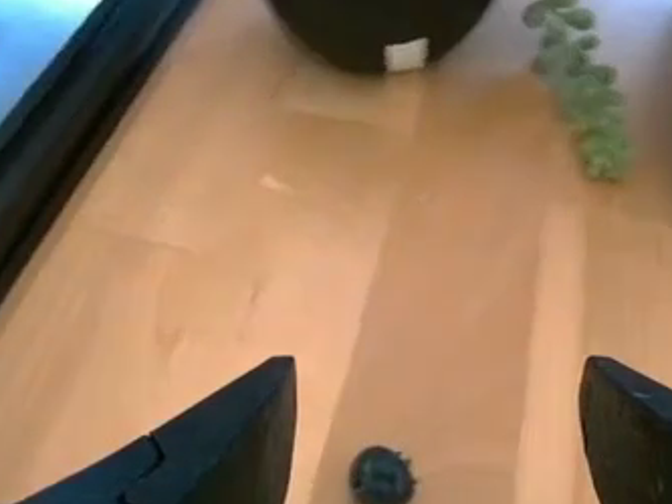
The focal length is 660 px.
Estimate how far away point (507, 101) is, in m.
0.234
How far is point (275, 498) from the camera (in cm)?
8.8
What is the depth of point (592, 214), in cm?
20.5
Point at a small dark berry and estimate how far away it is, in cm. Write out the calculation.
Pixel: (378, 480)
Endpoints: (350, 479), (416, 479)
Span in pixels = 416 - 350 = 66 px
Real span: about 1.5 cm
Distance from the camera = focal length * real span / span in pixels = 660 * 1.5 / 66 = 15.0 cm
